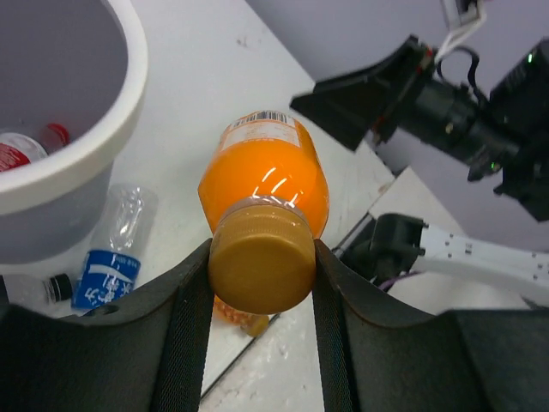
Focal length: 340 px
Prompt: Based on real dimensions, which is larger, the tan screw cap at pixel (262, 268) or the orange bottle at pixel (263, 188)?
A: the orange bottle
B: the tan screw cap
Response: A

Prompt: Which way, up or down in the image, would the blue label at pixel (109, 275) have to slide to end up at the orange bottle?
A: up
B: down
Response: A

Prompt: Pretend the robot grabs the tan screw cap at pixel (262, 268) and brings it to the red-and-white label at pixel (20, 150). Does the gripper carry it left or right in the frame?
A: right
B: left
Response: B

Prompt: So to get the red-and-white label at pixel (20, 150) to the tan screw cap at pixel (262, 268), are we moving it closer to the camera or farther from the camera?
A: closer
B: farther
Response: A

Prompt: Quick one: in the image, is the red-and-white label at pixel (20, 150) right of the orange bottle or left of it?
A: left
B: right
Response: A

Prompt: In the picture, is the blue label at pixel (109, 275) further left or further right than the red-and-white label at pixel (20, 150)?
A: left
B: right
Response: B

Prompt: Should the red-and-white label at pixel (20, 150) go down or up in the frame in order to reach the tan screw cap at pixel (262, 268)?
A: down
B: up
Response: A

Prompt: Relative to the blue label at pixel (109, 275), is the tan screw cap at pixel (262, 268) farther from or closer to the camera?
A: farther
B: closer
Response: B

